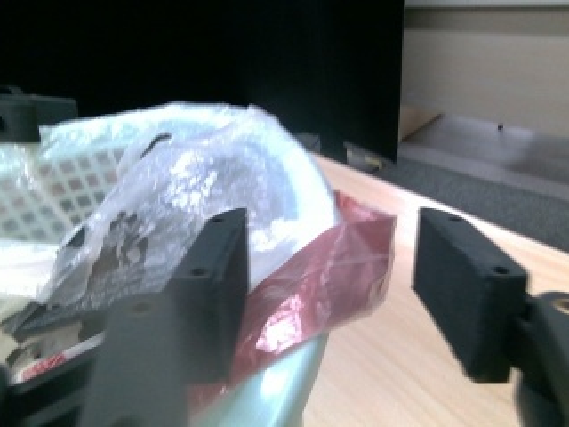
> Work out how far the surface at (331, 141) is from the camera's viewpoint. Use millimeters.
1781
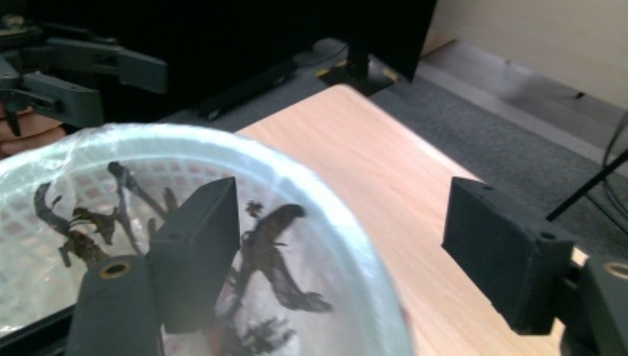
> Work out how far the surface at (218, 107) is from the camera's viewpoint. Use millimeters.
1525
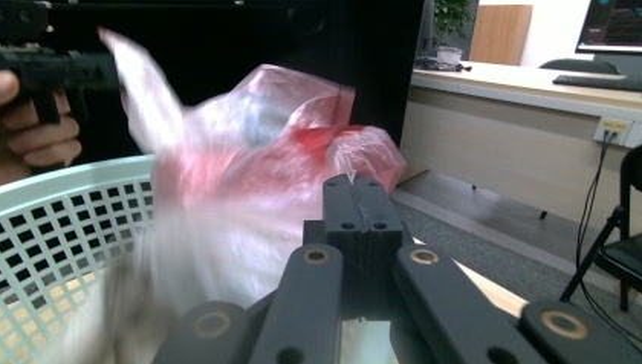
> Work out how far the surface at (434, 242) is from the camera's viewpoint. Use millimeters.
1609
